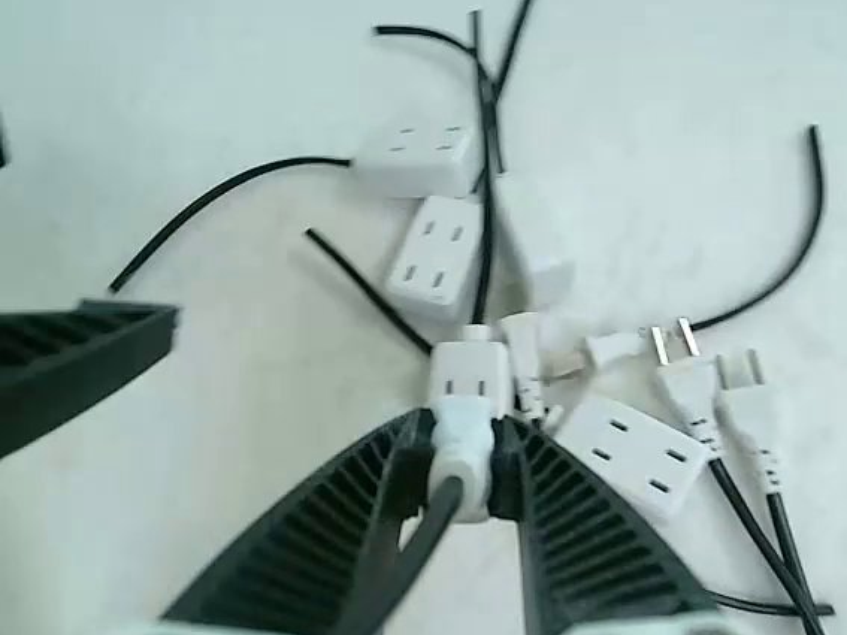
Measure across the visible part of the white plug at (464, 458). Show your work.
Physical size ≈ 1.0 cm
Opposite edges: (433, 456), (490, 460)
Size in pixels = √((490 - 433)² + (460 - 456)²) = 57 px
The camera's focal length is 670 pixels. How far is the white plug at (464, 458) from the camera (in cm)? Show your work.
Depth = focal length · physical size / size in pixels = 670 · 1.0 / 57 = 11.8 cm
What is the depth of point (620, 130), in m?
0.304
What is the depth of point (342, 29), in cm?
33.8
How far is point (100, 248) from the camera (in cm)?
30.2
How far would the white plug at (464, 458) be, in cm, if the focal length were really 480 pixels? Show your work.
Depth = focal length · physical size / size in pixels = 480 · 1.0 / 57 = 8.4 cm
